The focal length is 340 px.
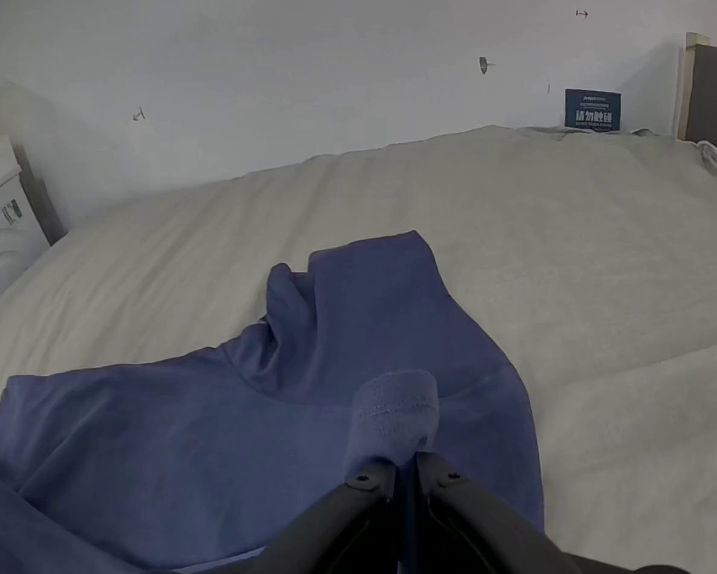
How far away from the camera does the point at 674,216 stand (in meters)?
0.31

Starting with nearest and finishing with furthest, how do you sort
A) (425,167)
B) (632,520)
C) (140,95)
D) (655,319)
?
(632,520) < (655,319) < (425,167) < (140,95)

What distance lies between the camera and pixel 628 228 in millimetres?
314

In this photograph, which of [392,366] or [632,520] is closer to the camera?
[632,520]

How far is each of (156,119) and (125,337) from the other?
2.695ft

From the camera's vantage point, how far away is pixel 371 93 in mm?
781

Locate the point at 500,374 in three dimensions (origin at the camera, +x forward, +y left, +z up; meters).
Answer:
(0.208, -0.093, -0.057)

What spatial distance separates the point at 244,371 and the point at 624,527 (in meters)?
0.28

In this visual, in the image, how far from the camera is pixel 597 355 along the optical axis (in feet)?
0.67

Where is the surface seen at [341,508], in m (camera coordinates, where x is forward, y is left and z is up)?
(0.070, 0.006, -0.052)

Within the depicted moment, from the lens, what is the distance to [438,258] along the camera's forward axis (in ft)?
1.12

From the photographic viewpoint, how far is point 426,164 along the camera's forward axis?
0.59 metres

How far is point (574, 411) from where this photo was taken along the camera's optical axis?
17.9 centimetres

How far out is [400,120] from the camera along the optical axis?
31.97 inches

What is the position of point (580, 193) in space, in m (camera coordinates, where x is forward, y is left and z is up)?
(0.402, -0.304, 0.137)

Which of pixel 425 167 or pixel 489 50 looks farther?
pixel 489 50

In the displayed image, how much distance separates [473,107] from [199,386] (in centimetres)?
85.0

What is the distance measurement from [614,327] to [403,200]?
331mm

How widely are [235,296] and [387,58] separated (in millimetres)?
701

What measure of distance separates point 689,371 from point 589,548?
0.512 ft

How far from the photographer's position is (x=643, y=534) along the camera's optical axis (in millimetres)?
107

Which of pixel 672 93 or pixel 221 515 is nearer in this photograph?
pixel 221 515

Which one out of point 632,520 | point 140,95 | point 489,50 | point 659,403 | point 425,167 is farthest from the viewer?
point 140,95
